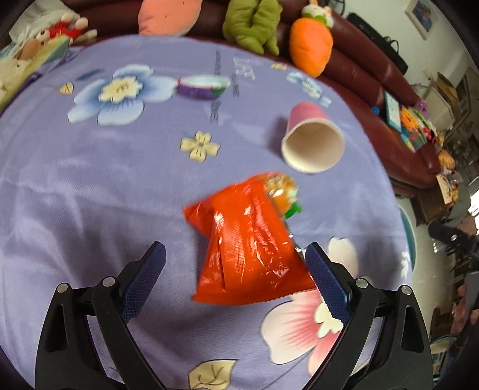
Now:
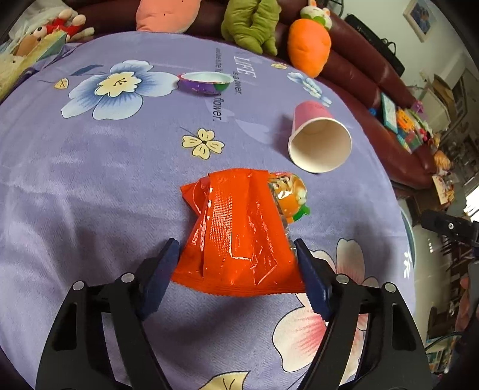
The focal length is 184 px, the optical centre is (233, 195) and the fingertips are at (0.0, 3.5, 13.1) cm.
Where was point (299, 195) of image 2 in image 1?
[289, 194]
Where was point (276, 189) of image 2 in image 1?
[266, 189]
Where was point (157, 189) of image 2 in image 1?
[157, 189]
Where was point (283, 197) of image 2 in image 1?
[274, 197]
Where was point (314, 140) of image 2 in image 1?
[308, 141]
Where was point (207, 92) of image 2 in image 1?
[205, 96]
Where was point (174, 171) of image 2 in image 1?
[172, 173]
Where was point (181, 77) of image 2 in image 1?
[180, 82]
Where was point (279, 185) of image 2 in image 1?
[269, 185]
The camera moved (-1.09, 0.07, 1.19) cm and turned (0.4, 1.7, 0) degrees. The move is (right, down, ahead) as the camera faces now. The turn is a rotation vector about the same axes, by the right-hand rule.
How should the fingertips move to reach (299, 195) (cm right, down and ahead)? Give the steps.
Match in image 1: (289, 194)
Lens distortion: too large to triangulate
Depth ~ 15.5 cm
Right of the camera ~ 5.8 cm
Down from the camera ~ 0.1 cm
From the fingertips = (right, down, depth) - fingertips = (5.8, 0.1, 15.5) - (0.0, 3.5, 13.1) = (5.8, -3.4, 2.4) cm
Would closing now pinch that exact spot? no
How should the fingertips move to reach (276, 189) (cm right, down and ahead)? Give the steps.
Match in image 1: (266, 189)
Lens distortion: small
With the camera's turn undone = (266, 189) rotated by (-0.4, -1.7, 0) degrees = (260, 190)
Shift in x = 260 - 276 = -16 px
Pixels from centre = 260 - 233 = 27 px
Depth = (focal length * move right - pixels from centre * move ahead) / shift = (184 * (-1.09) - 27 * 1.19) / (-16) = (-200.56 - 32.13) / (-16) = -232.69 / (-16) = 14.5 cm
Right of the camera = (x - centre x) * depth / focal length = (276 - 233) * 14.5 / 184 = 3.4 cm
Down from the camera = (y - centre y) * depth / focal length = (189 - 195) * 14.5 / 184 = -0.5 cm
From the fingertips = (right, down, depth) - fingertips = (3.4, -0.5, 14.5) - (0.0, 3.5, 13.1) = (3.4, -4.0, 1.4) cm
Would closing now pinch that exact spot? no
